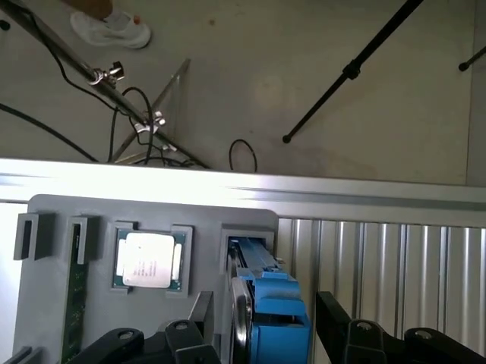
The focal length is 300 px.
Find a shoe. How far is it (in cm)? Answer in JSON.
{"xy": [95, 32], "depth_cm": 107.1}
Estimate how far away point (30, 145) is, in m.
1.054
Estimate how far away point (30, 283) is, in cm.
23.9
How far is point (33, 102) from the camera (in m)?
1.056
